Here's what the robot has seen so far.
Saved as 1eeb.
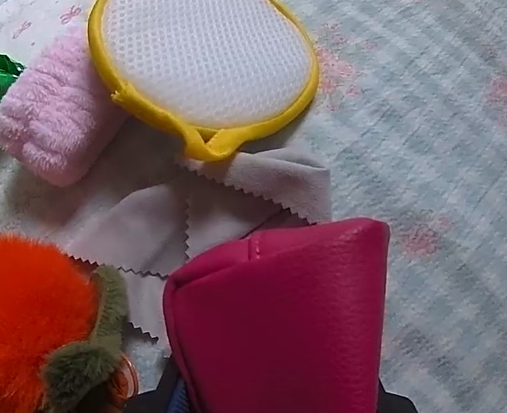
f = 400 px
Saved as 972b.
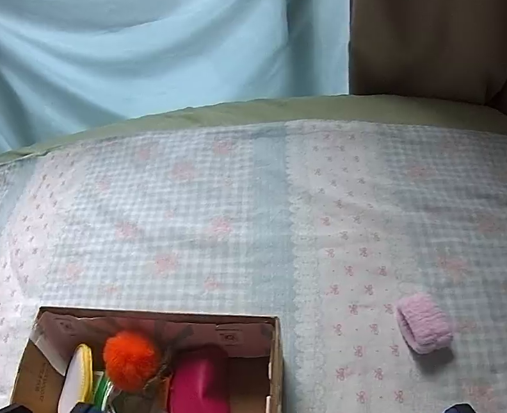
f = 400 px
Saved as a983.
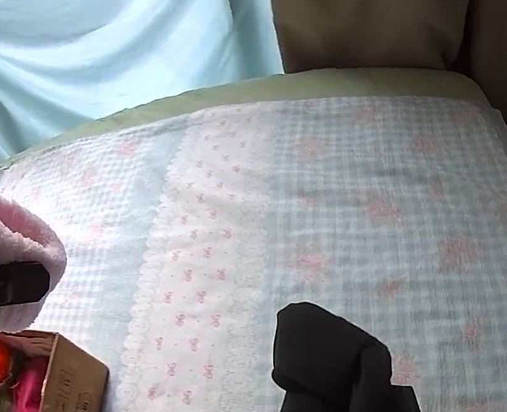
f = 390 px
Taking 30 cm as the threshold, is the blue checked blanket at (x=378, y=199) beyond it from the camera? yep
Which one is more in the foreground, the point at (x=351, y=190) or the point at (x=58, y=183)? point at (x=351, y=190)
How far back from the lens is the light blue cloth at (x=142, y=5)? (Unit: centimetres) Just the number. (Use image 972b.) 92.0
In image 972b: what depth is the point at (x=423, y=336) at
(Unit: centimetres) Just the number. 41.7
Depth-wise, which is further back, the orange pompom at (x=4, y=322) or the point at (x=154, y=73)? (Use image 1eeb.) point at (x=154, y=73)
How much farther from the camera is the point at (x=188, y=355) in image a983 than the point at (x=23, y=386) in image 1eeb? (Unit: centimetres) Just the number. 30.1
